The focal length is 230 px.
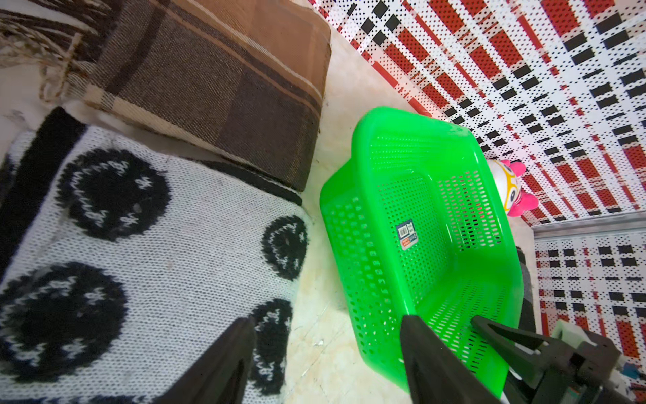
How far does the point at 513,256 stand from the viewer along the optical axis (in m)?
0.370

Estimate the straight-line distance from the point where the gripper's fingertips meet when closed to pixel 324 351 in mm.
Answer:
210

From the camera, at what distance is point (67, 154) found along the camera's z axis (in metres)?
0.161

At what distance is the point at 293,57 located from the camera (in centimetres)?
31.2

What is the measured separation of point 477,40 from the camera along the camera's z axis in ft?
1.276

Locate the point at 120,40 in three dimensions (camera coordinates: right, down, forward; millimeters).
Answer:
(-189, -137, 208)

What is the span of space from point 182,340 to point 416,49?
0.532m

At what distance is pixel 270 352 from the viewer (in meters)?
0.183

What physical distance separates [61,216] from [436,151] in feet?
1.450

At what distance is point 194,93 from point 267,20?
0.153 metres

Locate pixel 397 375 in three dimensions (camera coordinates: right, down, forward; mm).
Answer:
(63, 144, 198)

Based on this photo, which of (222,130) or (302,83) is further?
(302,83)

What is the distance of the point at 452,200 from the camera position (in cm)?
42.5

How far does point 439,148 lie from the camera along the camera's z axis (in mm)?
379

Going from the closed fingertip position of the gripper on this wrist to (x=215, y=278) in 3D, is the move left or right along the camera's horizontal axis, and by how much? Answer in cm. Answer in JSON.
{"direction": "left", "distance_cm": 9.2}

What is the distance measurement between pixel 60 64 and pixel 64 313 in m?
0.193

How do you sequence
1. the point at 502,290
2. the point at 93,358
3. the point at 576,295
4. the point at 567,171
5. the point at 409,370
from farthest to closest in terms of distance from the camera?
the point at 576,295
the point at 567,171
the point at 502,290
the point at 93,358
the point at 409,370

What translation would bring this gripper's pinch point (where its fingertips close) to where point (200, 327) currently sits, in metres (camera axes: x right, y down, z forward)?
(-0.097, 0.042, 0.080)

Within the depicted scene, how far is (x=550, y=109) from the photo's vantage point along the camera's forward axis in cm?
44.3

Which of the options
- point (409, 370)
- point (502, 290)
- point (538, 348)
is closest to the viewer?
point (409, 370)

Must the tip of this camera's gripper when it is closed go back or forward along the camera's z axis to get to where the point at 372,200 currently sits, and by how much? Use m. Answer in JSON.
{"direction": "forward", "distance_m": 0.100}

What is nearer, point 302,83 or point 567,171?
point 302,83

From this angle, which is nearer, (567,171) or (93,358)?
(93,358)

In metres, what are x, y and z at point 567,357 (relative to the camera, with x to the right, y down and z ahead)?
(0.223, 0.136, 0.207)

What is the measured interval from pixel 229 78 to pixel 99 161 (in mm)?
151

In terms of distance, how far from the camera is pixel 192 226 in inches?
7.58

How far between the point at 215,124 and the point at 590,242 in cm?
94.8
